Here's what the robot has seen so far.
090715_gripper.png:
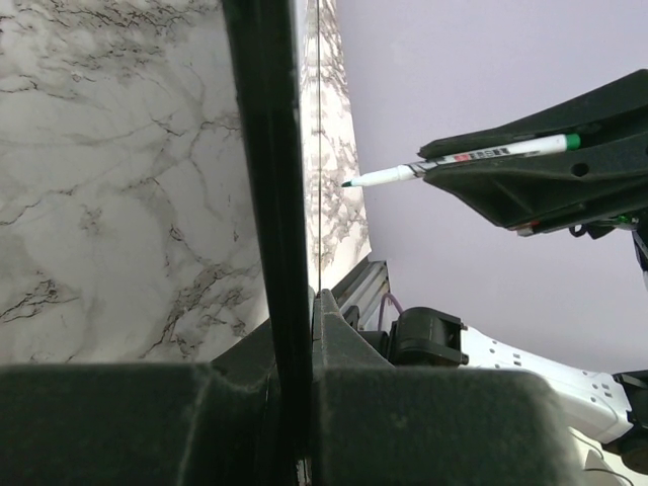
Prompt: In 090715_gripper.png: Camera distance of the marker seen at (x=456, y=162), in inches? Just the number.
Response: 8.9

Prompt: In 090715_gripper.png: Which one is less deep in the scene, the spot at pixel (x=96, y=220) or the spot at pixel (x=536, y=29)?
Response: spot at pixel (x=96, y=220)

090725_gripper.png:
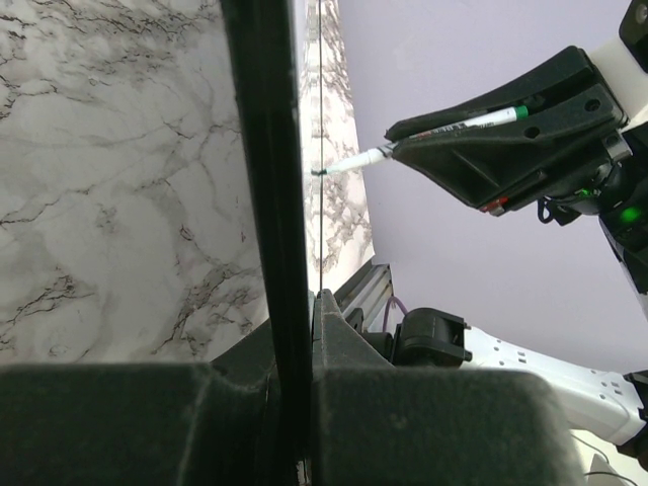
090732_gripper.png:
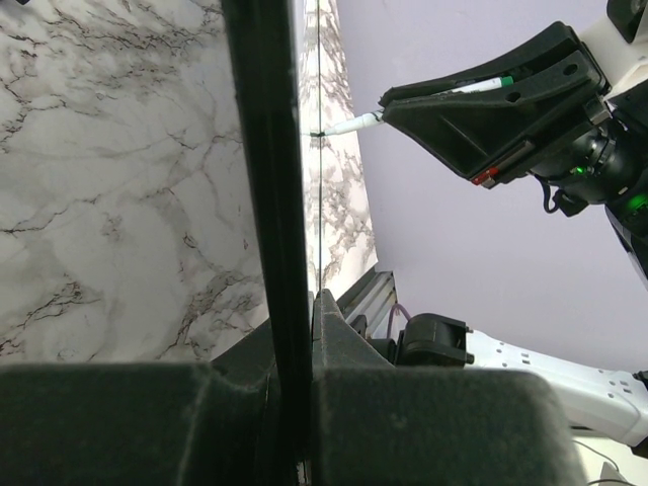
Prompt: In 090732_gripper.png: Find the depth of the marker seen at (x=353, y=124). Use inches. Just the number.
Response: 11.0

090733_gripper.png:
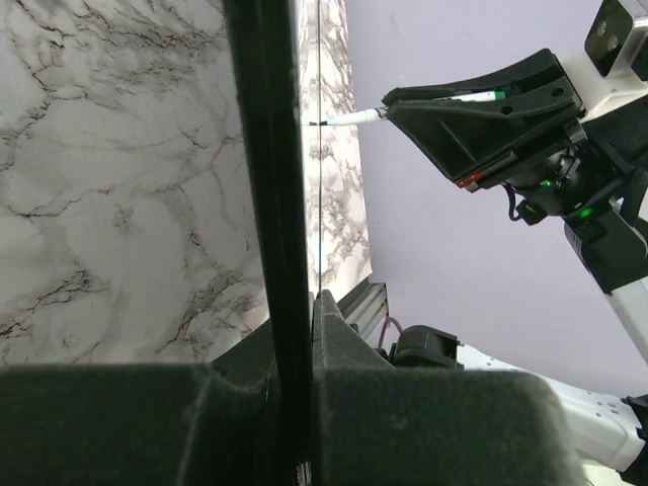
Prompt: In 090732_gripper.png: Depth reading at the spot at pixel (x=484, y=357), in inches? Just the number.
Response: 17.0

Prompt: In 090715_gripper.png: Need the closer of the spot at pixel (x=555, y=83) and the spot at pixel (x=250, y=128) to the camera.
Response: spot at pixel (x=250, y=128)

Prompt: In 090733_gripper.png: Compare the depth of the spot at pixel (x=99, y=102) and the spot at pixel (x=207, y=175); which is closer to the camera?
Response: spot at pixel (x=99, y=102)

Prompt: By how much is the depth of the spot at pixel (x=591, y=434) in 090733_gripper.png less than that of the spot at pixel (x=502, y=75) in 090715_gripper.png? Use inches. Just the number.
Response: 9.0

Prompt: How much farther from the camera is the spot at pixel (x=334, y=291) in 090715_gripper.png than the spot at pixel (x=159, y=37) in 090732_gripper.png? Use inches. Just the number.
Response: 10.7

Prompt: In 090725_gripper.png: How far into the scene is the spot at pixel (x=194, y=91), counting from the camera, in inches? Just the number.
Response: 11.4

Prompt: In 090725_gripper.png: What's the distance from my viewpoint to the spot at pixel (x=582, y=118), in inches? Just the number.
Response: 8.8

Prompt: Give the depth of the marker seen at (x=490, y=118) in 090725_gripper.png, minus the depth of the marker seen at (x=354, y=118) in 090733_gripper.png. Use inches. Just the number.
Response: -2.0

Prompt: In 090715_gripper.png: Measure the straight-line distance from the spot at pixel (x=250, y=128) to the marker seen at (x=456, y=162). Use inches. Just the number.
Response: 7.7

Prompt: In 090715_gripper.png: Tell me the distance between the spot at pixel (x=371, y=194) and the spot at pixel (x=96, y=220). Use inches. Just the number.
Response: 22.8

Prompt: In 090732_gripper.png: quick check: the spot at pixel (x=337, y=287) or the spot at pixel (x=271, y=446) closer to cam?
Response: spot at pixel (x=271, y=446)

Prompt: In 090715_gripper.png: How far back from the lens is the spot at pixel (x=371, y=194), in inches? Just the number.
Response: 29.2

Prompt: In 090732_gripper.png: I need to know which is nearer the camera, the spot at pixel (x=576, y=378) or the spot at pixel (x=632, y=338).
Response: spot at pixel (x=576, y=378)

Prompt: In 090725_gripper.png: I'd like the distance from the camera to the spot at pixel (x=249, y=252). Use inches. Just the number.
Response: 13.3

